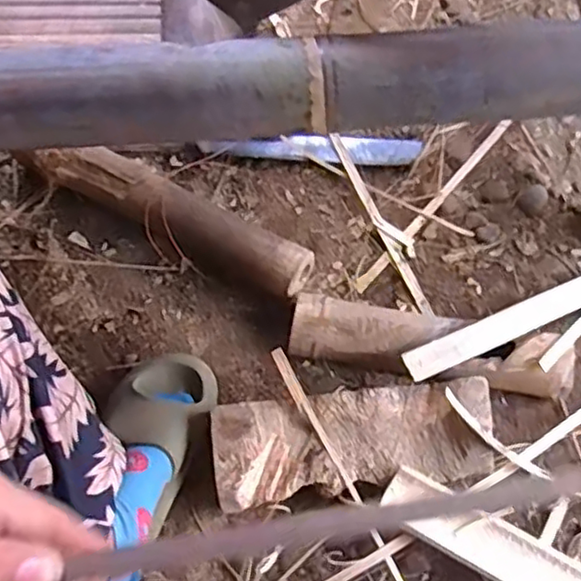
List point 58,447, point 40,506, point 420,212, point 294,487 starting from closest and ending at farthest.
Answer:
point 40,506, point 58,447, point 294,487, point 420,212

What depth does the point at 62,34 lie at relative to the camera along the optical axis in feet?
1.66

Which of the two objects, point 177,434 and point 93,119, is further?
point 177,434

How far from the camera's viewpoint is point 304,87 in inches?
18.43

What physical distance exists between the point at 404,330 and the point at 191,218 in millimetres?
279

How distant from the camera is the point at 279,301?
0.75 m

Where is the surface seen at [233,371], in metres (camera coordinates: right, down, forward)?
(-0.064, 0.093, 0.747)

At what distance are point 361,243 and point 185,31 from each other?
38.5cm

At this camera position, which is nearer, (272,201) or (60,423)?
(60,423)

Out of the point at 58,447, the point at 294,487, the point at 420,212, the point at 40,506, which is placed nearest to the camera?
the point at 40,506

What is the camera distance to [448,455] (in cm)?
66.9

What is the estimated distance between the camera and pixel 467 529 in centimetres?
64.3

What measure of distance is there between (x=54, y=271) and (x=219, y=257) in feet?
0.65

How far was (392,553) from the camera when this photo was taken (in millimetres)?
656

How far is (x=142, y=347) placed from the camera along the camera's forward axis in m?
0.77

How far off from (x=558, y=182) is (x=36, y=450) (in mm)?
669

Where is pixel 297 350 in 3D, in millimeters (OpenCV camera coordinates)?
(8, 68, 732)

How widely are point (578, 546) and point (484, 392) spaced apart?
199 mm

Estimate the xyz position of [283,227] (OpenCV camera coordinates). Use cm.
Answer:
(-0.8, -7.9, 82.2)

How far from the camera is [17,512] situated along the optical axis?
1.035ft

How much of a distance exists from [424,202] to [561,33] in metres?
0.35

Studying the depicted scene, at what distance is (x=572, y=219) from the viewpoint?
80.2cm

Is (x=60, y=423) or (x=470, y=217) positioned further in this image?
(x=470, y=217)
